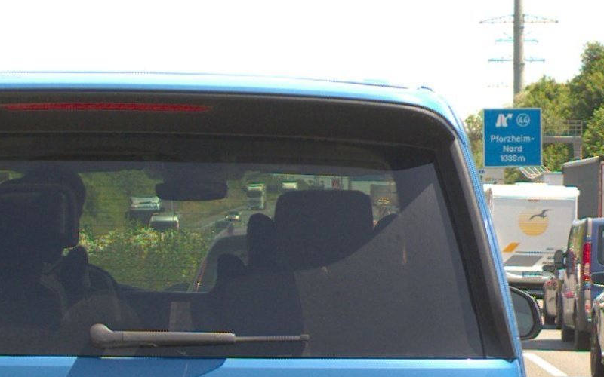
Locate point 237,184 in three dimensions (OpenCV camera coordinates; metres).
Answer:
(-0.13, -0.01, 5.12)

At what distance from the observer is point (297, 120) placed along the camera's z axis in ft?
16.5

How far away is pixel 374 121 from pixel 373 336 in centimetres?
44

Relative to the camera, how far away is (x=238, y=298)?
5087 millimetres

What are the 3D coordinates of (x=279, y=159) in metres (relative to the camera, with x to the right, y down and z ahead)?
(-0.04, -0.06, 5.08)

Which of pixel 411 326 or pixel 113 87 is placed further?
pixel 113 87

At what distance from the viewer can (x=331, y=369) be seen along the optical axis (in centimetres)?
501

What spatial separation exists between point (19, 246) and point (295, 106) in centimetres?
80

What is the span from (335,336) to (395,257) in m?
0.20

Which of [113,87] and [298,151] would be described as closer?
[298,151]

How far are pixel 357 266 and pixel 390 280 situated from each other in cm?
7

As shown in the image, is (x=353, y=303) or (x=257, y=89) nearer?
(x=353, y=303)

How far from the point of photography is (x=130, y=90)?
557 centimetres

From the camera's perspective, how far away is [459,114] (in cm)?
552

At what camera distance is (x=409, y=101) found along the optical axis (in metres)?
5.50

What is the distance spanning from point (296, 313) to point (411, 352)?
0.24 m

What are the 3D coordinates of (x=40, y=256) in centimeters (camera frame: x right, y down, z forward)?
(-55, 14, 546)

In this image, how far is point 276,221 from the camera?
16.7 ft

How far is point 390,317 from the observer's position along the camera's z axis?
5.15 m

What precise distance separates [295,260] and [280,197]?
0.46 feet

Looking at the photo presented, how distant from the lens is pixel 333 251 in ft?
16.9
